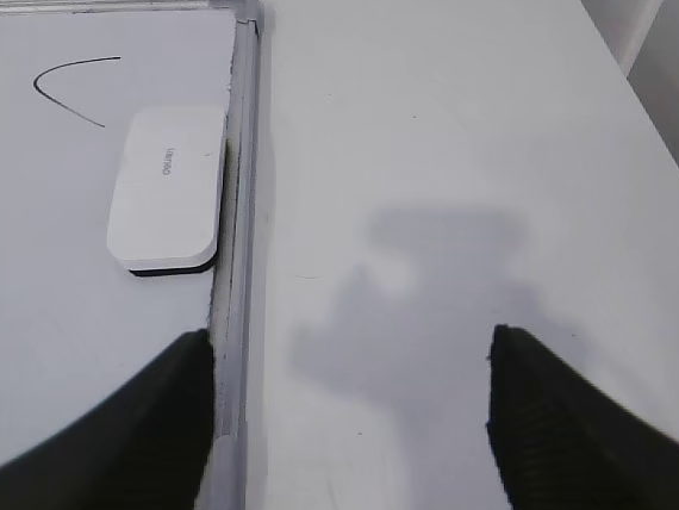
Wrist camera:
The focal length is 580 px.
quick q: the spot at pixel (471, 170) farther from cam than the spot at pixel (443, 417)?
Yes
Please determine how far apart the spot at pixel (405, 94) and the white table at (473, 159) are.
85 mm
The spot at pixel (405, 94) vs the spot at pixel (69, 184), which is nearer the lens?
The spot at pixel (69, 184)
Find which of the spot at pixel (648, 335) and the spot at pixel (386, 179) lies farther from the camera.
The spot at pixel (386, 179)
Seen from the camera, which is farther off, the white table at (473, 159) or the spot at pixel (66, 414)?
The white table at (473, 159)
